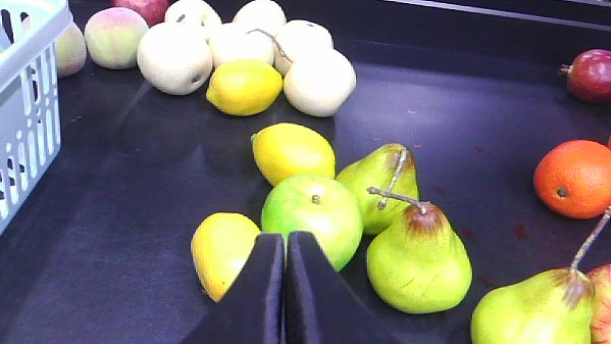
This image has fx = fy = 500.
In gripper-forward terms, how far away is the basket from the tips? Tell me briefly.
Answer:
25.1 cm along the approach axis.
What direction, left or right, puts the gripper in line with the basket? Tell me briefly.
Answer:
Hmm, left.
